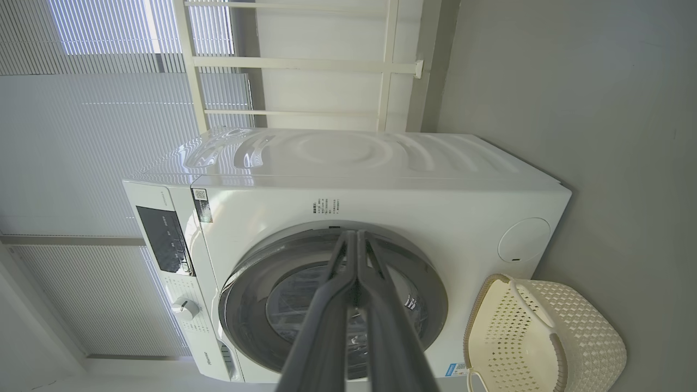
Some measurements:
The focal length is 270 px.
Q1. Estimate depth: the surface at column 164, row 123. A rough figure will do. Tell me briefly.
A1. 124cm from the camera.

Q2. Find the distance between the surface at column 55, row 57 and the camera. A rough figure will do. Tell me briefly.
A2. It's 109cm away.

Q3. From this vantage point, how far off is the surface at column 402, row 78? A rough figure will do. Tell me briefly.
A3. It's about 114cm away.

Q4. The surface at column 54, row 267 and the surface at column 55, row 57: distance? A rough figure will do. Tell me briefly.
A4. I get 127cm.

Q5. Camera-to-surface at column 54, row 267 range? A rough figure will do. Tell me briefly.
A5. The depth is 156cm.

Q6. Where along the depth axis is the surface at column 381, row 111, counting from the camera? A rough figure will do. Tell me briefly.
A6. Approximately 112cm.

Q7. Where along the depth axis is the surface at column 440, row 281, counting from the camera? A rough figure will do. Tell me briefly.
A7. Depth: 50cm.

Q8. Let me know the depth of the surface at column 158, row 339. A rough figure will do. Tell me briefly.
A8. It's roughly 189cm from the lens.

